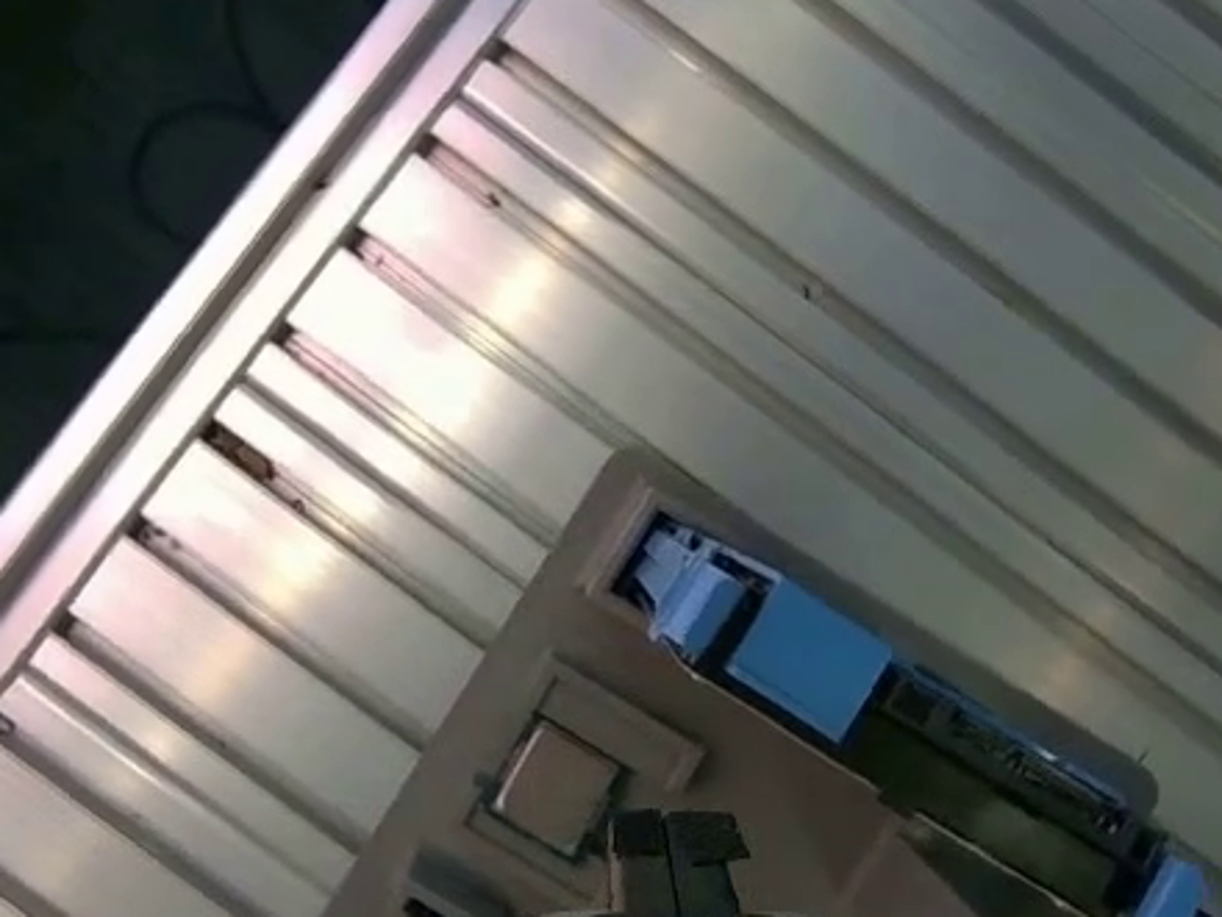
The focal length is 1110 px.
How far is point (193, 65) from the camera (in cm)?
119.8
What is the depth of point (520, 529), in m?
0.367
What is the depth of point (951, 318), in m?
0.375
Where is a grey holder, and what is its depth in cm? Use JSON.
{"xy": [579, 676], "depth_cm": 34.7}
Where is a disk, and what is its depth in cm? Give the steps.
Pixel: (812, 662)
Edge pixels: (752, 624), (867, 696)
Span in pixels = √((867 - 752)² + (696 - 624)²) = 136 px
Real span ≈ 2.6 cm
Distance = focal length · real span / span in pixels = 1110 · 2.6 / 136 = 21.2 cm
